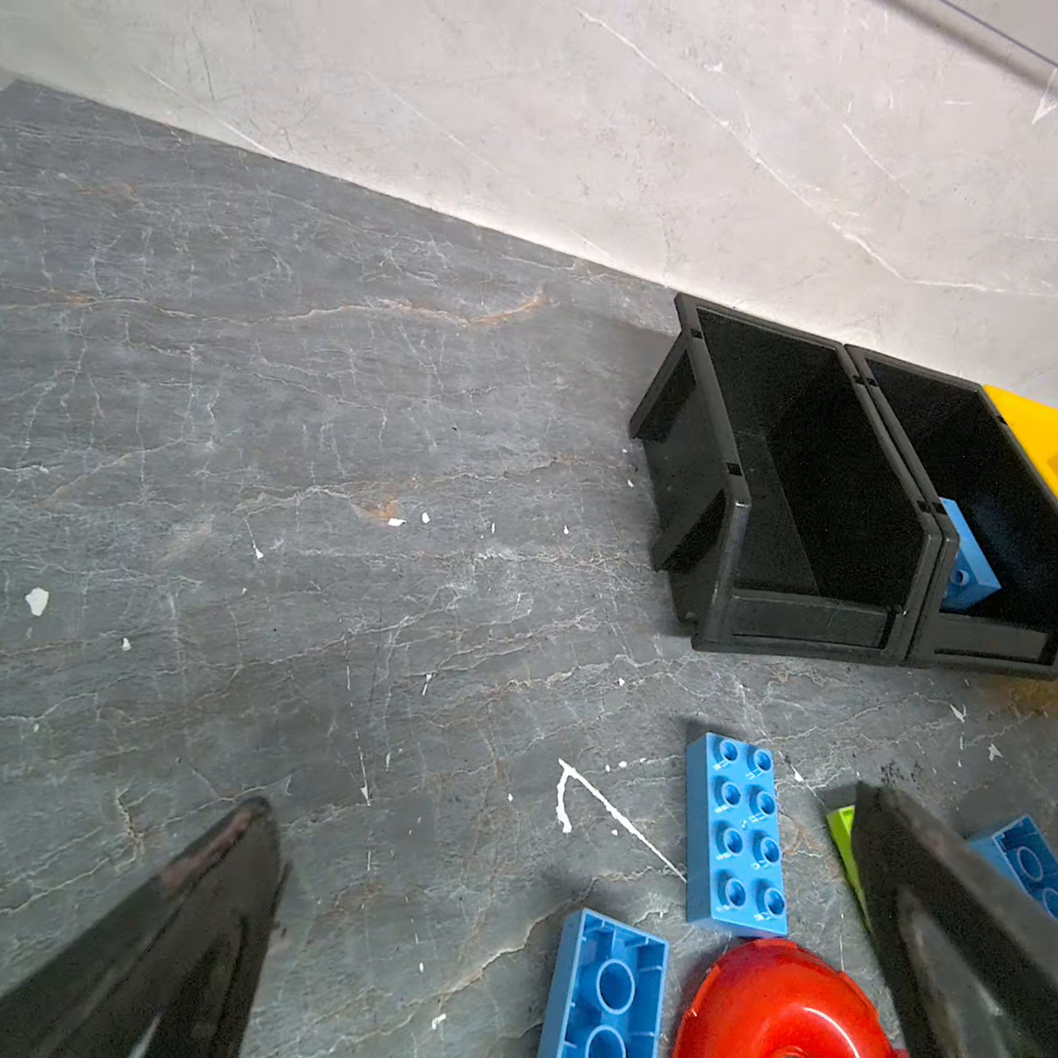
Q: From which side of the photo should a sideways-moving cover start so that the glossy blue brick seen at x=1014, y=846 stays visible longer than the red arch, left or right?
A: Left.
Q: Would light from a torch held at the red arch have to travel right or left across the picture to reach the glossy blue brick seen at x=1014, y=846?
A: Right.
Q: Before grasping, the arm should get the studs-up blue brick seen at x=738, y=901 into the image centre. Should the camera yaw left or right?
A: Right.
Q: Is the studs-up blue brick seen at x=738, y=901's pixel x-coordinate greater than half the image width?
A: Yes.
